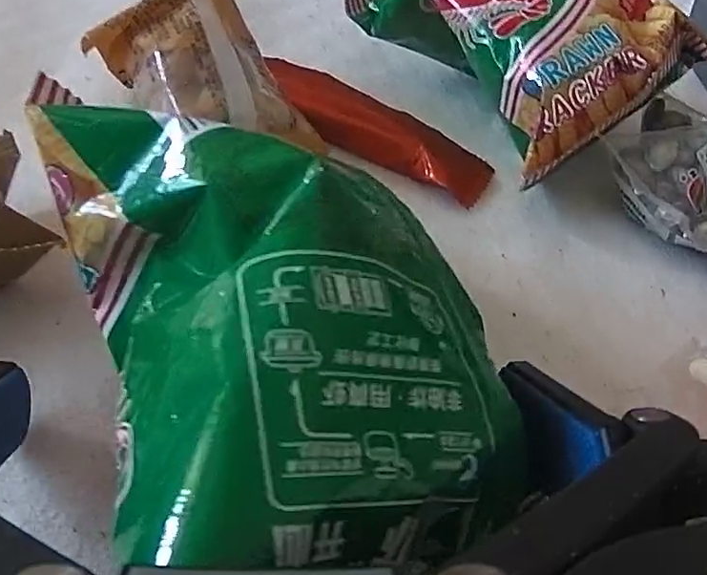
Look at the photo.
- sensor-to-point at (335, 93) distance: 25 cm
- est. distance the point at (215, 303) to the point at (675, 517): 8 cm
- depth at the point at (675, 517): 10 cm
